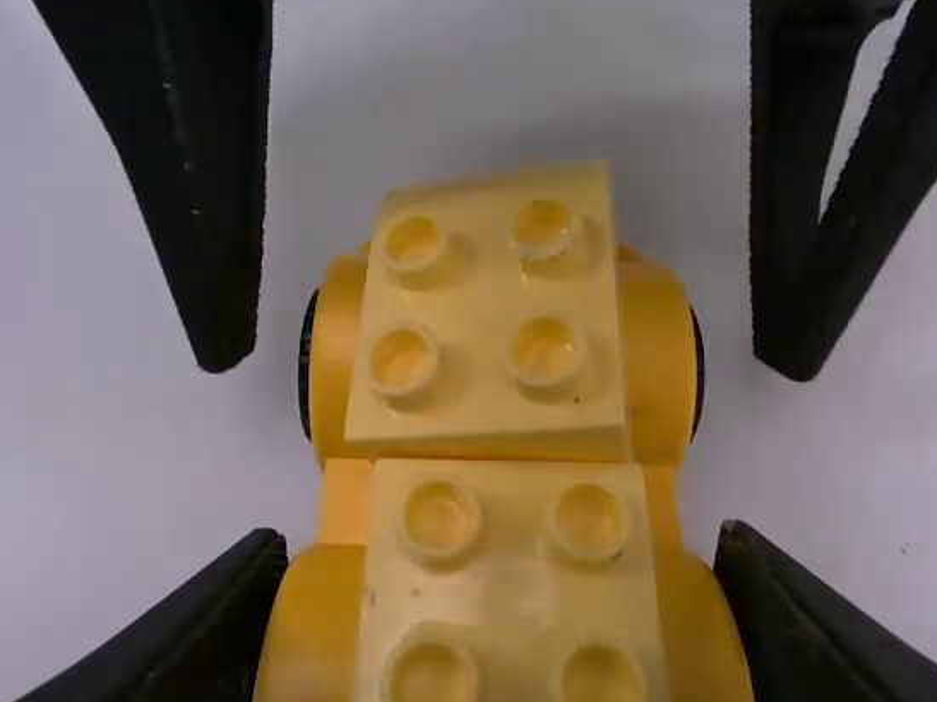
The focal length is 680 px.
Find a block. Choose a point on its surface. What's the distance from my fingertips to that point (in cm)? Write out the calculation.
Where the fingertips would meet: at (498, 564), depth ≈ 9.5 cm
Block: at (509, 591), depth ≈ 7.0 cm
Ahead = object depth − fingertip depth = 7.0 − 9.5 = -2.5 cm
Right of the fingertips ≈ 0.1 cm
Down from the fingertips ≈ -0.6 cm
Straight-line distance = √(ahead² + right² + down²) = √((-2.5)² + 0.1² + (-0.6)²) = 2.6 cm
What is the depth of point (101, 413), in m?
0.125
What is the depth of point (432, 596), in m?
0.070
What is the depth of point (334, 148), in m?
0.161
